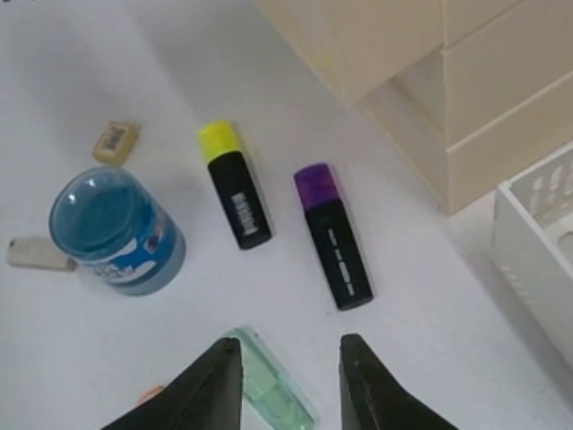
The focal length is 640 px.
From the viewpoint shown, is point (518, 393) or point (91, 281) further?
point (91, 281)

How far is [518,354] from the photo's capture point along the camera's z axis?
0.366 meters

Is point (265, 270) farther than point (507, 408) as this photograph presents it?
Yes

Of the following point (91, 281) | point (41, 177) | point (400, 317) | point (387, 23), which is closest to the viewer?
point (387, 23)

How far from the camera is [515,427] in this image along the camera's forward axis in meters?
0.347

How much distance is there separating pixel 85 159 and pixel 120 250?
152 millimetres

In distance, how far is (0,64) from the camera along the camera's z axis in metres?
0.603

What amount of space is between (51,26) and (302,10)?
432 mm

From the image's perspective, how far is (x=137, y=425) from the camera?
9.1cm

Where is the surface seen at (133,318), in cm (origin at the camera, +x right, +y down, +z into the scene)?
(-10.5, 7.2, 44.1)

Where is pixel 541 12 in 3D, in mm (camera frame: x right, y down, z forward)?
(119, -94, 301)

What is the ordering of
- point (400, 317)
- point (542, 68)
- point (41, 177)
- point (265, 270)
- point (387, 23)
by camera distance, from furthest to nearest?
point (41, 177)
point (265, 270)
point (400, 317)
point (542, 68)
point (387, 23)

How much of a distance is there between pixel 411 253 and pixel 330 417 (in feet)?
0.384

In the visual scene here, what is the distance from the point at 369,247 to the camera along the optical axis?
42.3 centimetres

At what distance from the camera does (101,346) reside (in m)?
0.438

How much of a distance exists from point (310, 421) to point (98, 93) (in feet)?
1.102

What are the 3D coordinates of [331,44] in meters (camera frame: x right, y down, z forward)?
(0.017, -0.064, 0.249)

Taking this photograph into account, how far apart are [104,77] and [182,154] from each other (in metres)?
0.120

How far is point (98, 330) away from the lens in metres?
0.444

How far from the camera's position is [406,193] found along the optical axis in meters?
0.435

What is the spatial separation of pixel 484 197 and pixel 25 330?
333 mm

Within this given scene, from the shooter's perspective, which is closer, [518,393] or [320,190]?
[518,393]

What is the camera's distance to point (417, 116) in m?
0.370
